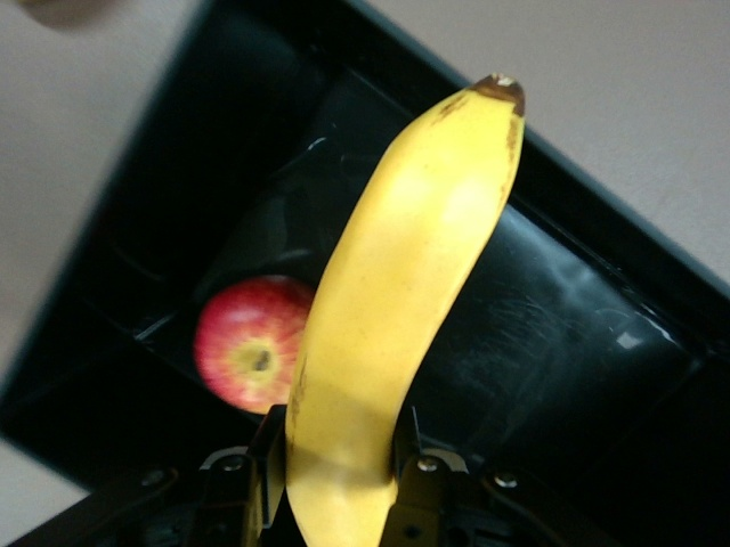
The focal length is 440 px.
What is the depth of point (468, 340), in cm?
27.5
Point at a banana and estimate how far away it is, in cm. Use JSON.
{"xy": [422, 222], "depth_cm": 11.0}
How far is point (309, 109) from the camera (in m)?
0.249
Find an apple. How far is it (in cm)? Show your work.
Location: (249, 331)
Edges: (231, 404), (264, 276)
Size in pixels = √((264 - 231)² + (404 - 276)²) = 132 px
Real size ≈ 6.7 cm
Distance = focal length · real size / size in pixels = 440 · 6.7 / 132 = 22.3 cm
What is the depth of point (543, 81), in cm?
23.7
